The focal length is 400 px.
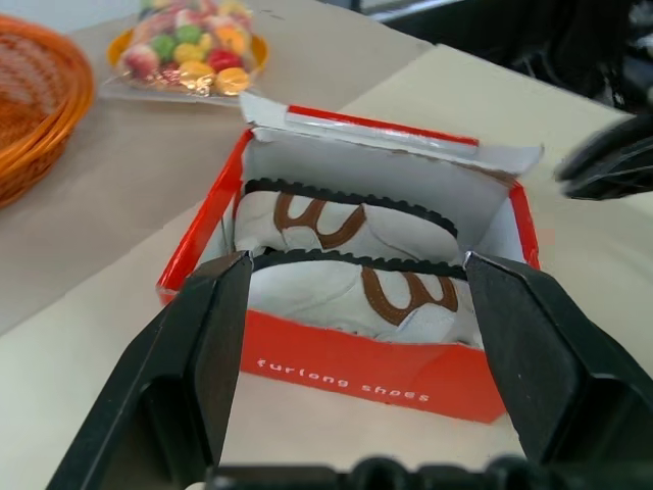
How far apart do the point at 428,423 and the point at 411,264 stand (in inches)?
3.44

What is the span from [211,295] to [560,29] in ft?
3.688

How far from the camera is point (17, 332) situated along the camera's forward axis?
22.5 cm

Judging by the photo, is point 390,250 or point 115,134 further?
point 115,134

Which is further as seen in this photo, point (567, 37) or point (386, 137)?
point (567, 37)

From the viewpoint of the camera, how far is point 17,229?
0.278m

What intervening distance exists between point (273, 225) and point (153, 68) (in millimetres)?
207

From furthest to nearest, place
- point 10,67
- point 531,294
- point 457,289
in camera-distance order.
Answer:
1. point 10,67
2. point 457,289
3. point 531,294

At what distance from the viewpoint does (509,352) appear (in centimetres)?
8.0

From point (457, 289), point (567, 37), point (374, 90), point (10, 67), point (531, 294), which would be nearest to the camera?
point (531, 294)

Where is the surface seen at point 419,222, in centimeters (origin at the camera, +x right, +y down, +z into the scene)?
(5.8, -1.5, 25.5)

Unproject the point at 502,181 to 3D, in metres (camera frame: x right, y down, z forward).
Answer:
(0.111, -0.041, 0.255)

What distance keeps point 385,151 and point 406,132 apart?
0.71 inches

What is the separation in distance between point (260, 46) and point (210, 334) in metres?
0.445

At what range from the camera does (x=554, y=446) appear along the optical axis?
6.6 centimetres

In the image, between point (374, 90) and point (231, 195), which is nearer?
point (231, 195)

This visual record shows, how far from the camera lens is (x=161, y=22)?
36.7cm

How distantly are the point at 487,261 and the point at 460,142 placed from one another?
7.06 inches

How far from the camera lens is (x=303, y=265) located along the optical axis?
224mm

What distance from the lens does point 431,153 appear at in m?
0.252

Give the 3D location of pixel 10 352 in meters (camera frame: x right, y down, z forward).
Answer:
(-0.173, 0.058, 0.217)

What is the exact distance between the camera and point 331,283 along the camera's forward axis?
0.733 ft

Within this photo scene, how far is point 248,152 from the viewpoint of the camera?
269 millimetres
